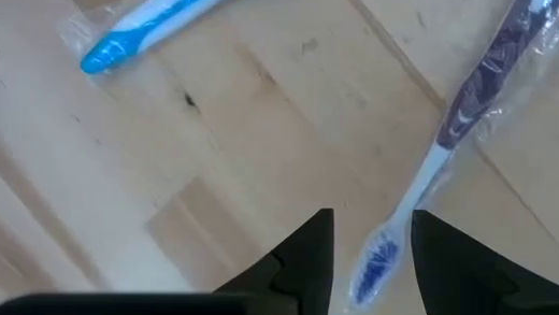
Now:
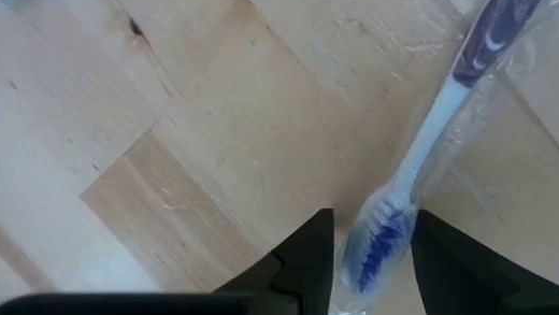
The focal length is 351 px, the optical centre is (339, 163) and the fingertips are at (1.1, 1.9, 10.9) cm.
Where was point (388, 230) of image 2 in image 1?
[383, 257]
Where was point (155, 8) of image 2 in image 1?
[205, 85]
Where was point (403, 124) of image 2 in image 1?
[396, 175]
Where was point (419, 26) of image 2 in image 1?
[407, 102]
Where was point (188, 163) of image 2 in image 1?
[226, 201]
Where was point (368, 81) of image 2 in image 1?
[366, 141]
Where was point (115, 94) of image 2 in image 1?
[172, 148]
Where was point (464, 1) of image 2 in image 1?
[442, 88]
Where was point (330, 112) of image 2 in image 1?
[337, 164]
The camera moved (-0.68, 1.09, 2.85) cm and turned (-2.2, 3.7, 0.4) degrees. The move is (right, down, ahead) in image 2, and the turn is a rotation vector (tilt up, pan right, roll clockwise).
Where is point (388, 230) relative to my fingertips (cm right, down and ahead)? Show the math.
In image 1: (383, 257)
Lens distortion: small
Without the rotation = (383, 257) rotated by (2.2, -3.7, -0.4) degrees = (360, 242)
Parallax in x = 360 - 388 = -28 px
Pixels from centre = 360 - 339 = 21 px
Depth = (focal length * move right - pixels from centre * move ahead) / parallax = (351 * (-0.68) - 21 * 2.85) / (-28) = (-238.68 - 59.85) / (-28) = -298.53 / (-28) = 10.7 cm
Right of the camera = (x - centre x) * depth / focal length = (388 - 339) * 10.7 / 351 = 1.5 cm
Down from the camera = (y - centre y) * depth / focal length = (230 - 163) * 10.7 / 351 = 2.0 cm
Offset = (right, down, depth) - fingertips = (1.5, 2.0, 10.7) - (1.1, 1.9, 10.9) = (0.4, 0.1, -0.2) cm
Is that point where the fingertips would close? yes
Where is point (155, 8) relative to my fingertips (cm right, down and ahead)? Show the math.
In image 1: (205, 85)
Lens distortion: small
Without the rotation = (205, 85) rotated by (2.2, -3.7, -0.4) degrees = (176, 69)
Parallax in y = 69 - 8 = 61 px
Pixels from centre = 69 - 163 = -94 px
Depth = (focal length * move down - pixels from centre * move ahead) / parallax = (351 * 1.09 - (-94) * 2.85) / 61 = (382.59 - (-267.9)) / 61 = 650.49 / 61 = 10.7 cm
Right of the camera = (x - centre x) * depth / focal length = (155 - 339) * 10.7 / 351 = -5.6 cm
Down from the camera = (y - centre y) * depth / focal length = (8 - 163) * 10.7 / 351 = -4.7 cm
Offset = (right, down, depth) - fingertips = (-5.6, -4.7, 10.7) - (1.1, 1.9, 10.9) = (-6.7, -6.6, -0.2) cm
Is that point where the fingertips would close? no
